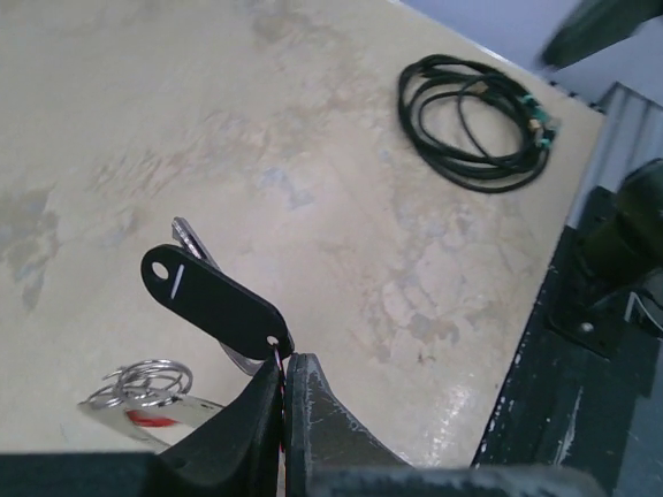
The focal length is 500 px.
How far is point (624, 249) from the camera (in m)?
0.426
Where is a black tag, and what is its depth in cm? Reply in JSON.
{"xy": [191, 288], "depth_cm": 13.8}
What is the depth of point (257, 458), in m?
0.078
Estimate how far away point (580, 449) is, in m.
0.412
